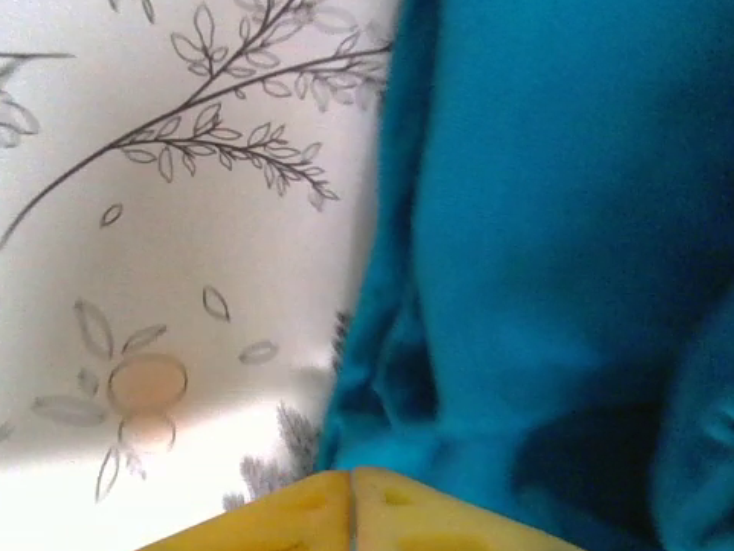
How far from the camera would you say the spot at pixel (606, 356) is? about 11.0 cm
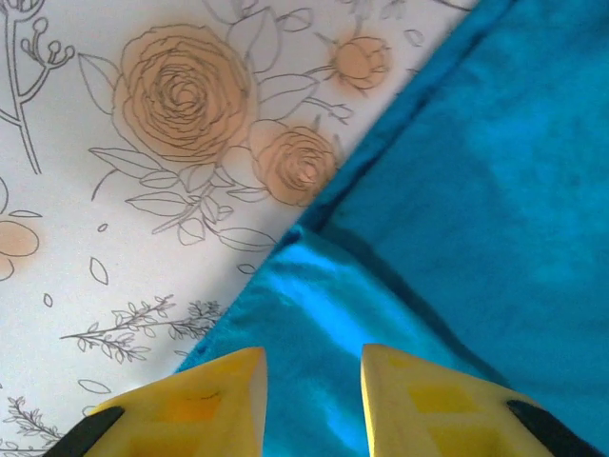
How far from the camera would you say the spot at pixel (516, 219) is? about 16.2 cm
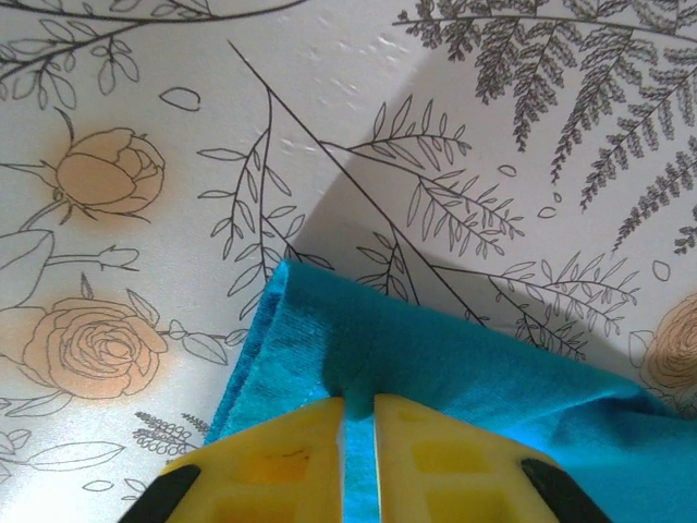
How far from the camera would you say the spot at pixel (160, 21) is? about 7.3 cm
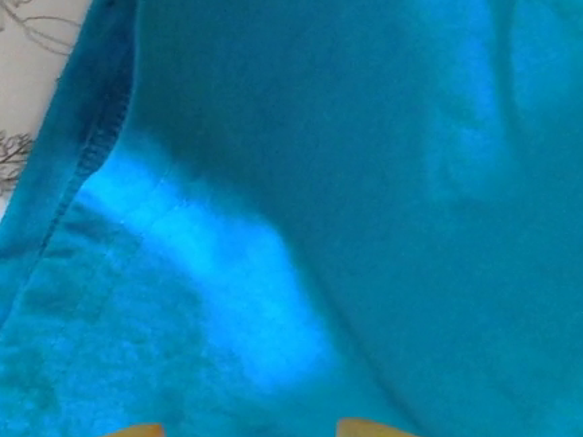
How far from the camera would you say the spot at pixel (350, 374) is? about 18.6 cm
